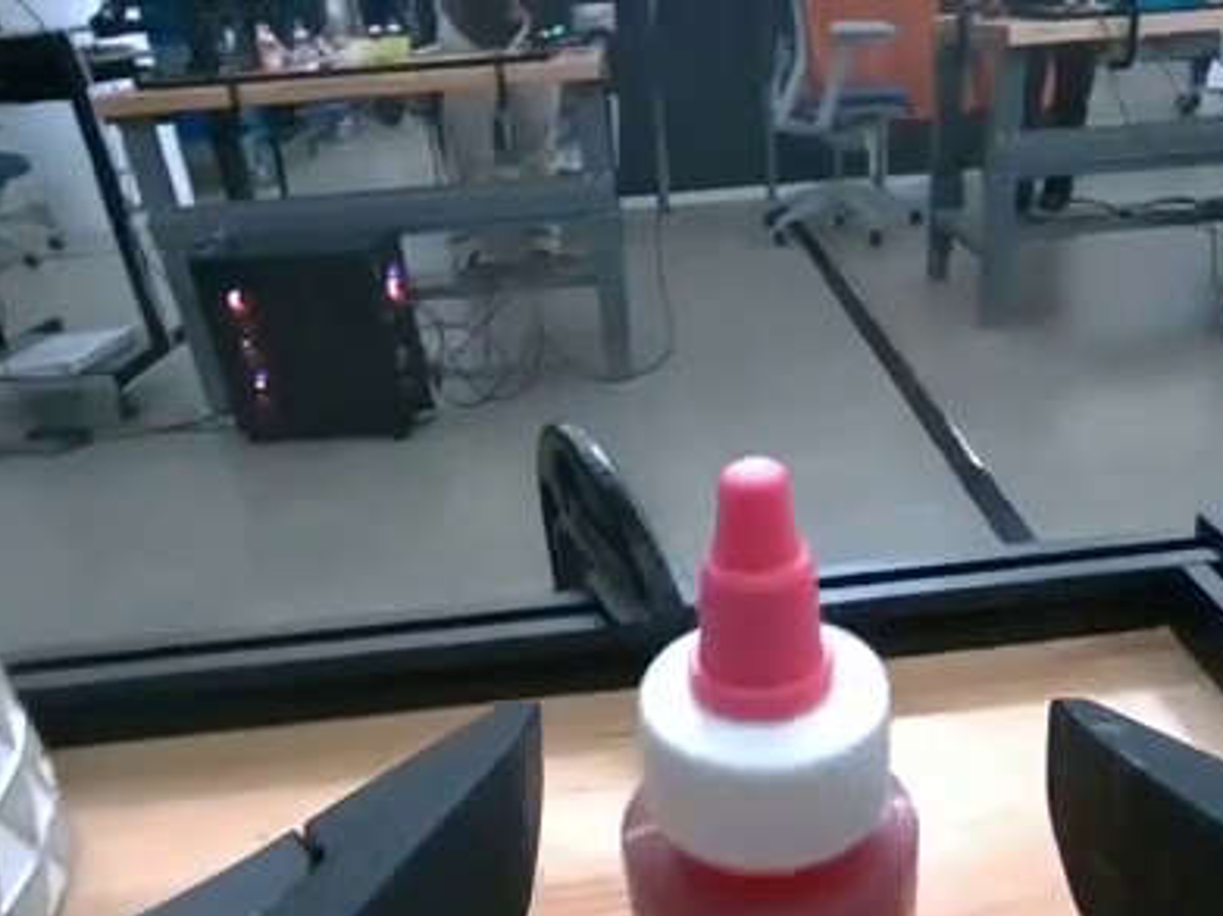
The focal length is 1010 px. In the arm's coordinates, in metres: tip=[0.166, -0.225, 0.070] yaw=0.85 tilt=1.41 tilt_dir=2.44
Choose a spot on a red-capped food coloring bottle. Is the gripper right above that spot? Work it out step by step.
Red-capped food coloring bottle: at (767, 814)
Where the gripper would land: (808, 739)
Offset right in the image ≈ -0.005 m
Offset up in the image ≈ -0.011 m
Image right, in the arm's axes = (cos(yaw), sin(yaw)) = (cos(0.85), sin(0.85)) = (0.660, 0.751)
Image up, in the arm's axes = (-sin(yaw), cos(yaw)) = (-0.751, 0.660)
Move = offset right * image right + offset up * image up = -0.005 * (0.660, 0.751) + (-0.011) * (-0.751, 0.660) = (0.005, -0.011) m
Goal = tip + move = (0.166, -0.225) + (0.005, -0.011) = (0.171, -0.236) m
Length of the move = sqrt(0.005^2 + (-0.011)^2) = 0.012 m
Lined up (within 0.02 m)? 0.012 < 0.02, so yes
